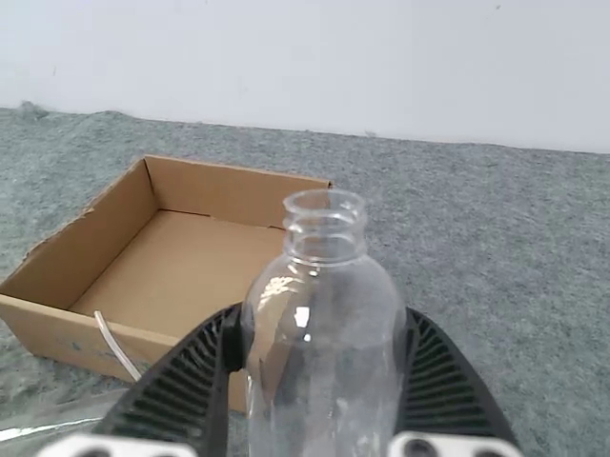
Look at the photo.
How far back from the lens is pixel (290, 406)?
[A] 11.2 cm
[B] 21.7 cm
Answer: [A] 11.2 cm
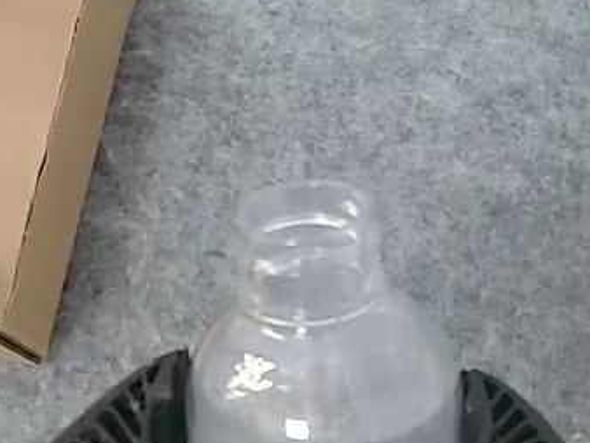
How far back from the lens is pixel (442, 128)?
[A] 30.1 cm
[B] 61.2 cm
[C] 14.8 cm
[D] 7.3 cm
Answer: [A] 30.1 cm
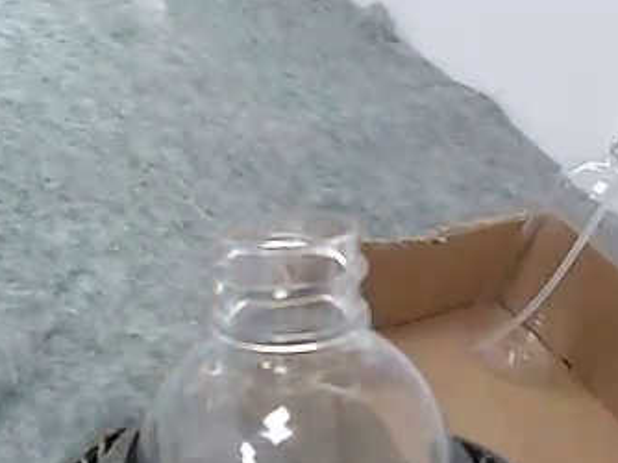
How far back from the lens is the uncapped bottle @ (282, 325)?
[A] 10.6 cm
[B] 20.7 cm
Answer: [A] 10.6 cm
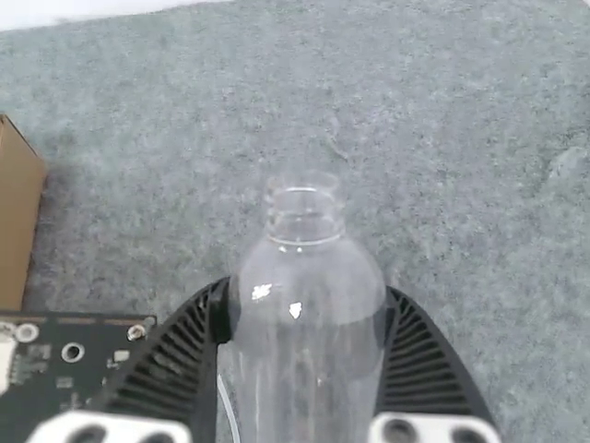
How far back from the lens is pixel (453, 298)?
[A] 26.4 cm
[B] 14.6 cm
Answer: [A] 26.4 cm
